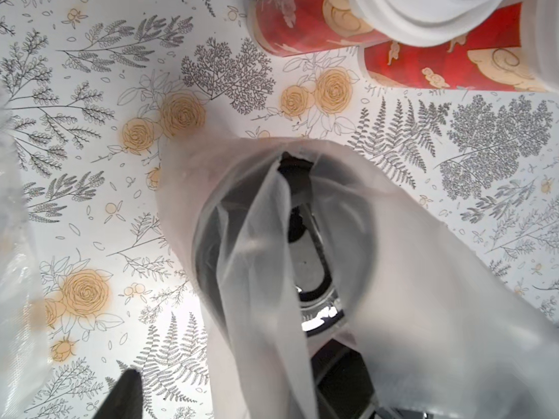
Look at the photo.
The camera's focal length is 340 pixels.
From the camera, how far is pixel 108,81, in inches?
9.9 in
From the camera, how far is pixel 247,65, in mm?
299 mm
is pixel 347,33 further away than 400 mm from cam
no
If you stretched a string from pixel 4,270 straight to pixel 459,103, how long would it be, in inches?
18.4 in
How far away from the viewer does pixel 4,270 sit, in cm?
25.0 cm
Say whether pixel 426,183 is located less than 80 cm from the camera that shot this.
yes
